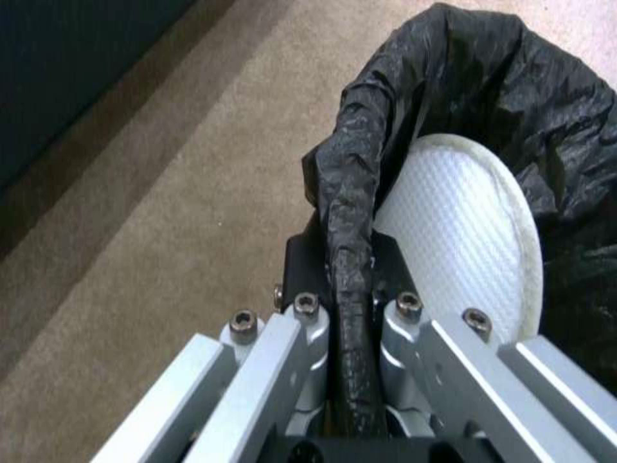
Point (574,35) appears at a camera distance of 812 mm.
The distance from the camera to point (93,233) is 515 mm.
Weighing point (284,63) against the white textured disc seen at (463,238) for camera distance, the nearer is the white textured disc seen at (463,238).
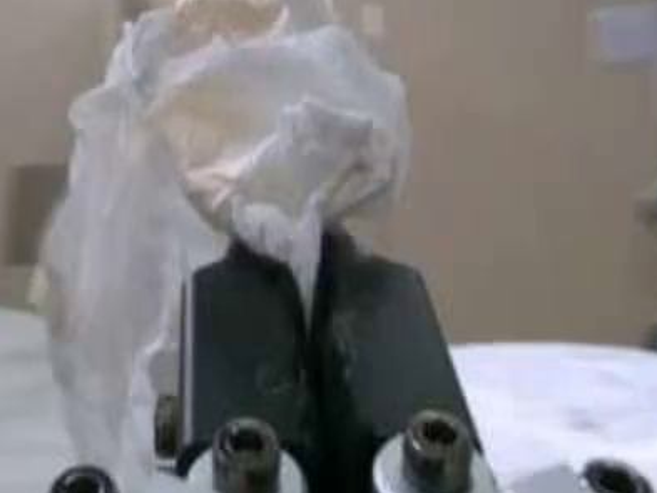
Point (567,122) appears at a camera distance of 3601 mm.
The distance from the camera to point (594,156) is 3582 mm.
